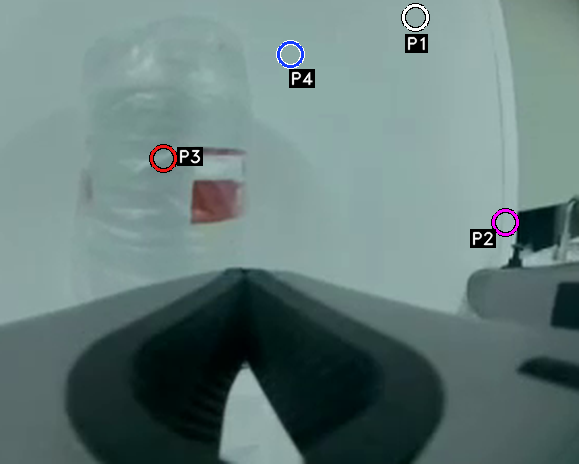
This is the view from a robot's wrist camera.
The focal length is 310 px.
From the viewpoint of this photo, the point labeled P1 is 29 in away.
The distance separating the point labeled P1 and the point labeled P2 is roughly 29 in.
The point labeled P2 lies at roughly 39 in from the camera.
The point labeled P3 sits 14 in from the camera.
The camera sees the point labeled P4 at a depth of 25 in.
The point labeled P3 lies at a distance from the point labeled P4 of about 18 in.
